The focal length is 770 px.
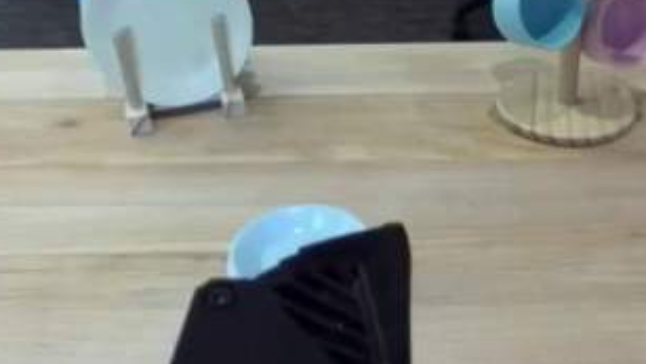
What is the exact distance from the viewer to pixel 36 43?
2772 millimetres

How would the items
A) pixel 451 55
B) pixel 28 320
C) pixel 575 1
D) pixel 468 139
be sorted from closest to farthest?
pixel 28 320 → pixel 575 1 → pixel 468 139 → pixel 451 55

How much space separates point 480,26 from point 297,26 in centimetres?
64.2

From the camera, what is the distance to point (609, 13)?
0.505 meters

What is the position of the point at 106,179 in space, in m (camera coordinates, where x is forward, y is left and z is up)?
(0.524, 0.141, 0.001)

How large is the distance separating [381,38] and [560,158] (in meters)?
2.151

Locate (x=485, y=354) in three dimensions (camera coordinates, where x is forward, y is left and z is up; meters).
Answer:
(0.373, -0.080, -0.086)

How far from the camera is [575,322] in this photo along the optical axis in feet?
1.257

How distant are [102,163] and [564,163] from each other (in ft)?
1.027

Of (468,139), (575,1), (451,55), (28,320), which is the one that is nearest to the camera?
(28,320)

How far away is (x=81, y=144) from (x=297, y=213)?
0.642ft

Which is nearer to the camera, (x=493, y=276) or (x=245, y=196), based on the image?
(x=493, y=276)

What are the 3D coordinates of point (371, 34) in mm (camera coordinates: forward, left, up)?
(2637, -170, 506)

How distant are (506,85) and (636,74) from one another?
11.1 centimetres

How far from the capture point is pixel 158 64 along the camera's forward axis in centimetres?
56.8

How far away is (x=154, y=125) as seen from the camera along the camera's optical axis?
578 millimetres

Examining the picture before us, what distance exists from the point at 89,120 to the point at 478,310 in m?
0.336

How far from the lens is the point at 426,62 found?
629 mm

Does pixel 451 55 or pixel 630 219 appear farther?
pixel 451 55

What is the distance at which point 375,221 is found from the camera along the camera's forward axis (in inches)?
18.25

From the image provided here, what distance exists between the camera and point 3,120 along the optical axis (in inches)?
23.49

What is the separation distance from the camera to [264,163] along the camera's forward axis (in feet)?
1.723
